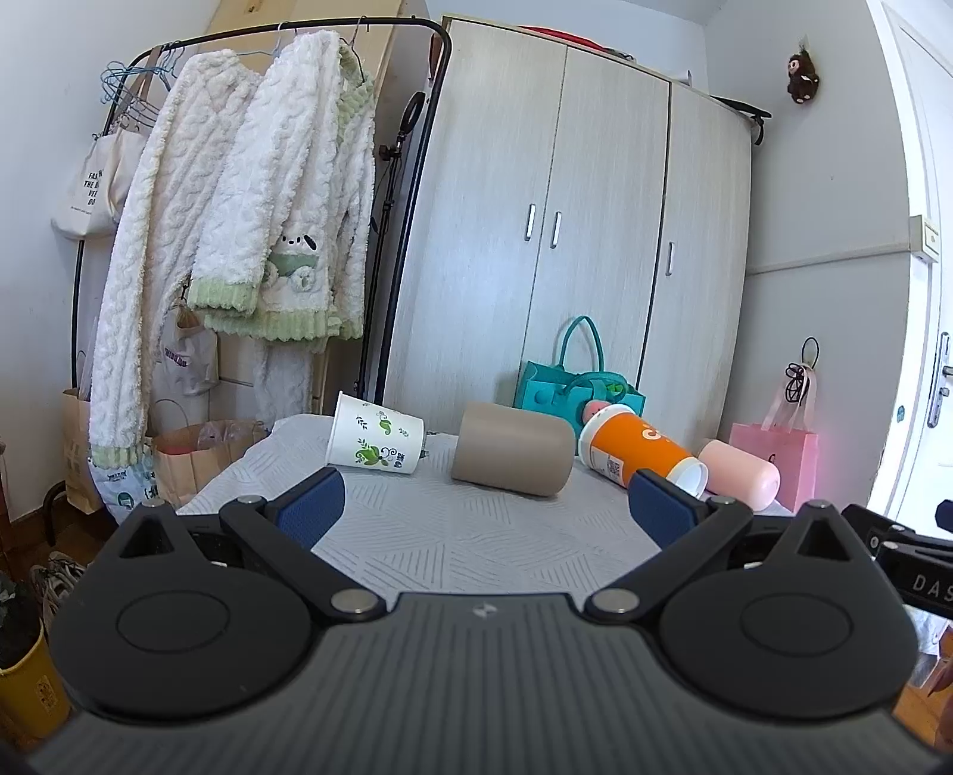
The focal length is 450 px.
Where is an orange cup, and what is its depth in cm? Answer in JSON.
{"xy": [617, 442], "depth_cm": 44.9}
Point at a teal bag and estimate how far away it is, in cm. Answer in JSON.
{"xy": [554, 391], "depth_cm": 95.8}
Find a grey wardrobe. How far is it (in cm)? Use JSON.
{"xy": [584, 184], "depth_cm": 110.9}
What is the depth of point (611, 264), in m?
1.148
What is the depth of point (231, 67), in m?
0.683
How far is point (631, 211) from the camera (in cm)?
113.8
